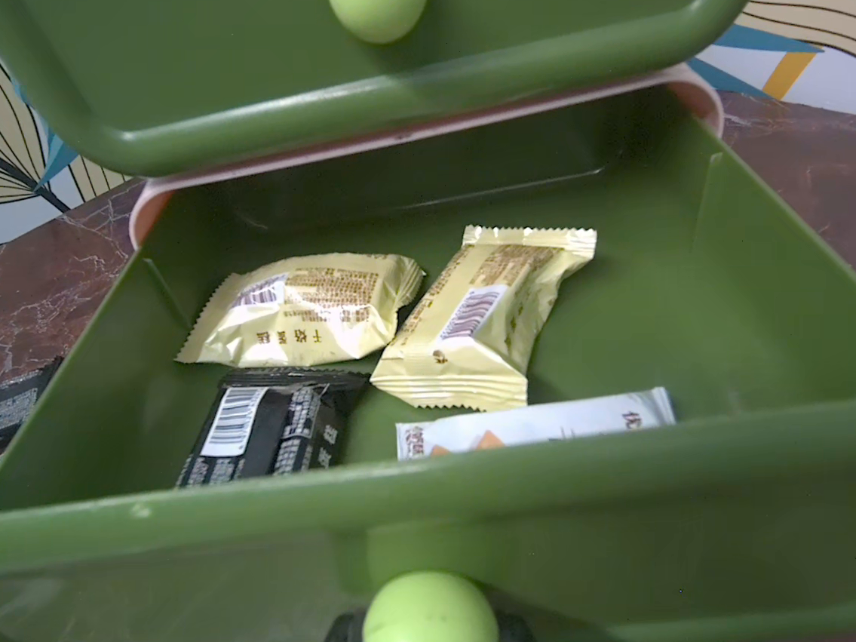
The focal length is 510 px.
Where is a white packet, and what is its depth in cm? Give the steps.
Location: (630, 411)
Opposite edges: (397, 442), (671, 405)
Apparent size = √((671 − 397)² + (442 − 405)²) = 276 px
Real size ≈ 7.8 cm
Depth = focal length × real size ÷ apparent size = 510 × 7.8 ÷ 276 = 14.4 cm
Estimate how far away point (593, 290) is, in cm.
18.8
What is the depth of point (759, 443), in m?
0.07
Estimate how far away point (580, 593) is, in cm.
9.8
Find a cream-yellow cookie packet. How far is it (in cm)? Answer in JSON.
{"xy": [455, 358], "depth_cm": 15.9}
